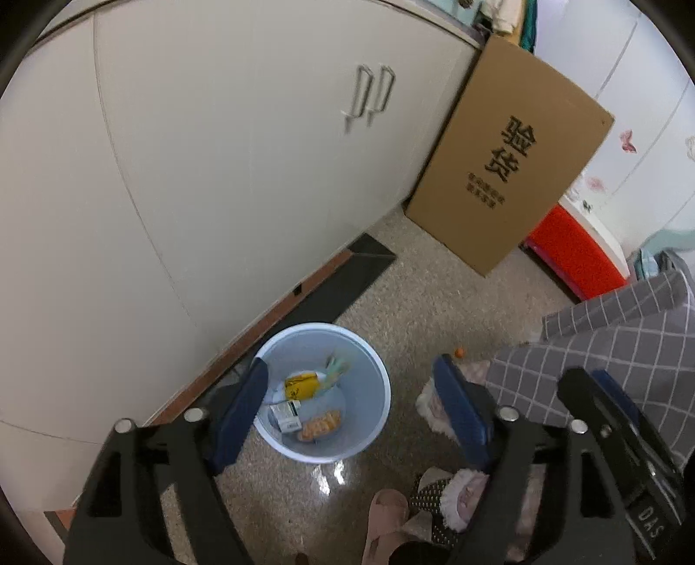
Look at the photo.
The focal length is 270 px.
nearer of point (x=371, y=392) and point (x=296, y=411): point (x=371, y=392)
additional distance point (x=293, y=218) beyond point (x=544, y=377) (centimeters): 20.7
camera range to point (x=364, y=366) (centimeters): 50.1
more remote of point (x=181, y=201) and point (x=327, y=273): point (x=327, y=273)
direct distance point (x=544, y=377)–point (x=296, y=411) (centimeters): 51.2
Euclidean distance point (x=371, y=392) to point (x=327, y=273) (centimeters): 44.4
